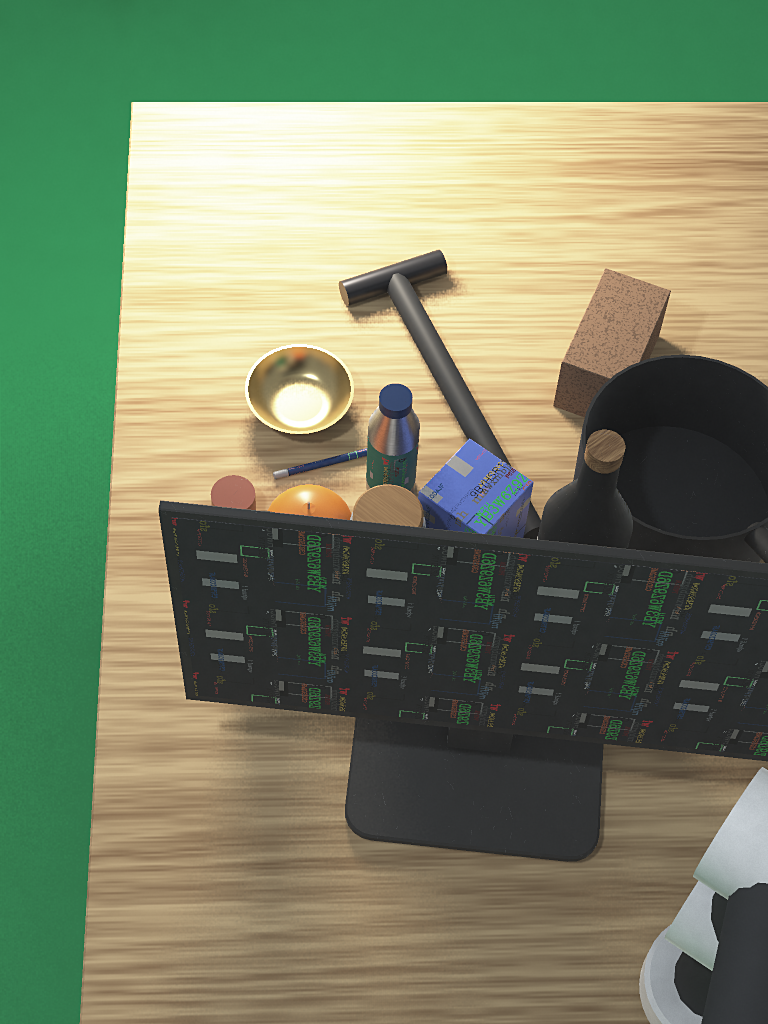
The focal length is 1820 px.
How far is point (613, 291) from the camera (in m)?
1.782
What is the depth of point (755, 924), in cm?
114.8
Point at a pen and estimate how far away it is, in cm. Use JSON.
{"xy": [320, 464], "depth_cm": 175.0}
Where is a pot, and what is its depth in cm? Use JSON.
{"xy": [689, 455], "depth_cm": 177.1}
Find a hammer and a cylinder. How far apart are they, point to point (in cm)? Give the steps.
Hammer: at (430, 345), depth ~ 180.4 cm
Cylinder: at (233, 493), depth ~ 170.6 cm
Gap in the image plane ~ 23.8 cm
Depth gap = 180.4 - 170.6 = 9.8 cm
Distance = sqrt(gap in the image plane**2 + depth gap**2) = sqrt(23.8**2 + 9.8**2) = 25.7 cm
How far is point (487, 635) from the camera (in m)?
1.389
